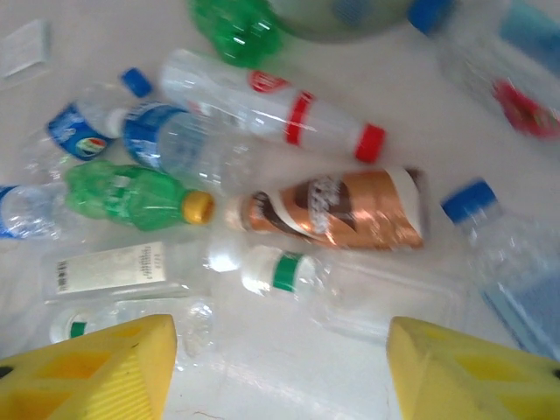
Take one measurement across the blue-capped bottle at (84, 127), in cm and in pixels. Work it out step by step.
True size: about 16.4 cm
Edges: (31, 174), (143, 76)
Apparent size = sqrt((143 - 31)^2 + (174 - 76)^2) = 149 px
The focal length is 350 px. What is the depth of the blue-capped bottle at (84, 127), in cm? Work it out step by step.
Depth = focal length * true size / apparent size = 350 * 16.4 / 149 = 38.5 cm
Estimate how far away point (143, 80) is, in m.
0.362
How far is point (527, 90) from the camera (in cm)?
22.0
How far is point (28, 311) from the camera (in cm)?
41.1
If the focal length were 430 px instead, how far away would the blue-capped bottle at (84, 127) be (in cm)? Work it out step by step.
Depth = focal length * true size / apparent size = 430 * 16.4 / 149 = 47.3 cm
